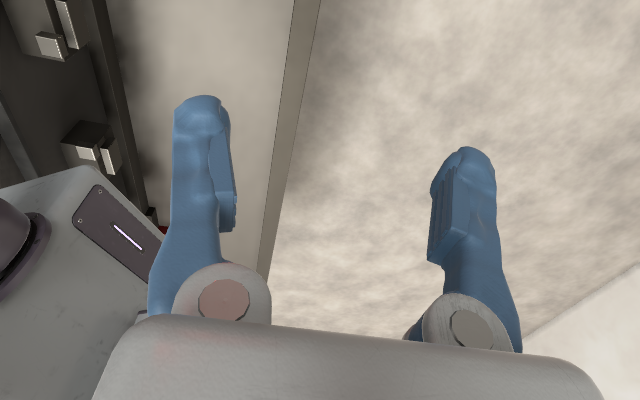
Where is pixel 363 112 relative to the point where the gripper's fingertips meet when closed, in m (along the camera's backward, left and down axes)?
(-1.625, -0.213, -0.422)

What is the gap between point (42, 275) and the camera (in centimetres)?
27.7

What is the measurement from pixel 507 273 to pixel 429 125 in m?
1.637

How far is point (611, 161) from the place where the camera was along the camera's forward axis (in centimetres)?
193.0

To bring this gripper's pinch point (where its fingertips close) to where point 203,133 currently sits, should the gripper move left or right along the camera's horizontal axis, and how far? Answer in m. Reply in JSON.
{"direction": "left", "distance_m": 0.039}

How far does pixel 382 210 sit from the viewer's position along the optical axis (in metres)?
2.259

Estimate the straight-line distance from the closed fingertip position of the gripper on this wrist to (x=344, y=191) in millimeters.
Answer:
2028

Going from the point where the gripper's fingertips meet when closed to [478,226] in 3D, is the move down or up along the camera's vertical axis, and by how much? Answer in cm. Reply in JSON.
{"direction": "down", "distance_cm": 2.6}

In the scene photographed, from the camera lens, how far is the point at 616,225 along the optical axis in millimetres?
2308

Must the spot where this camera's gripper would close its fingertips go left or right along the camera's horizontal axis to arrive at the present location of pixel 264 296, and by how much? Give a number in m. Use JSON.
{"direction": "left", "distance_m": 0.017}

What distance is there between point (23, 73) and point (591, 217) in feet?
9.285

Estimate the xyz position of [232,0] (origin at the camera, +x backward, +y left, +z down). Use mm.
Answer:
(-673, 169, -386)

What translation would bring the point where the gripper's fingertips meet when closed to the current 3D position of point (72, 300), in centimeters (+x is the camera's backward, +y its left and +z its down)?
(-17.5, 21.8, 10.4)

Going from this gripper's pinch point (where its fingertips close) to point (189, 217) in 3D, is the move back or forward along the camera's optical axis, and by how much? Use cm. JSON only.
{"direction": "back", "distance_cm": 4.3}

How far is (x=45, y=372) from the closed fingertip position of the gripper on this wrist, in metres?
0.300

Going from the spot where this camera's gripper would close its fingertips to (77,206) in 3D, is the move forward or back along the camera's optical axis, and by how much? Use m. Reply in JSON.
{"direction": "forward", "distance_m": 0.198}

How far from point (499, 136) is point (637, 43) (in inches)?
24.84

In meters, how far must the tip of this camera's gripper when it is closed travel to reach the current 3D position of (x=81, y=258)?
0.300

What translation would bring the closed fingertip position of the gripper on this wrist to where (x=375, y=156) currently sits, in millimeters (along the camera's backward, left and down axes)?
(-1823, -305, -225)

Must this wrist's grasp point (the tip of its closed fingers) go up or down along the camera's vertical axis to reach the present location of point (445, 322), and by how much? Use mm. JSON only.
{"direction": "down", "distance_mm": 44}
